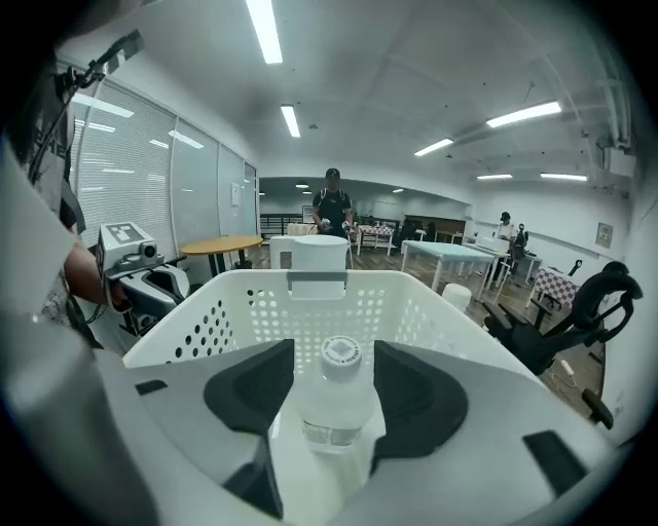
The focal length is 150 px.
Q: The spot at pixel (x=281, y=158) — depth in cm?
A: The depth is 410 centimeters.
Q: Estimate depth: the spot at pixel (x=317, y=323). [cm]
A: It's about 22 centimeters away.
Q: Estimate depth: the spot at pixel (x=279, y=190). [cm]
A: About 517 centimeters from the camera.
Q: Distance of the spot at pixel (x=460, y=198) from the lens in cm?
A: 434 centimeters, roughly.
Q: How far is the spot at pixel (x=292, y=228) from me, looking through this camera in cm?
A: The camera is 390 centimeters from the spot at pixel (x=292, y=228).
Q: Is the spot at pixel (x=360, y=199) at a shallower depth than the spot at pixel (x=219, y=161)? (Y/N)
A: N
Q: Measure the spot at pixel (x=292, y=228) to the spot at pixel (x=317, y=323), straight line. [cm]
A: Straight line: 395 centimeters.
